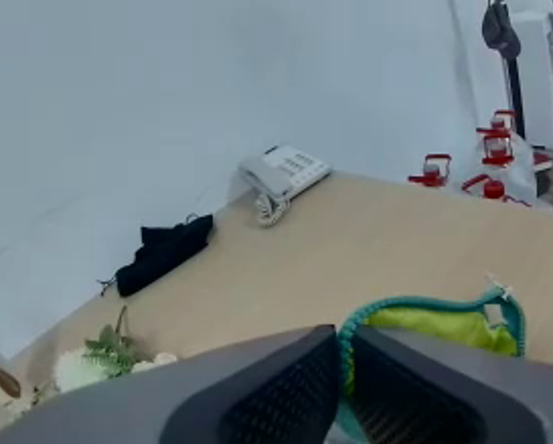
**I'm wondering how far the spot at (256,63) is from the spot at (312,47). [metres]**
Roughly 0.196 metres.

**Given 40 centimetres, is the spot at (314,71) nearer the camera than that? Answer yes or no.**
No.

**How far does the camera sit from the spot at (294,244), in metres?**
I'd estimate 0.545 metres.

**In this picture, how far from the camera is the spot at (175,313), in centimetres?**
About 53.3 centimetres.

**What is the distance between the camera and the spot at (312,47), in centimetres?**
I'd estimate 81.5 centimetres.

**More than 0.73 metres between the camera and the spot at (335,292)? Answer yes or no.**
No.

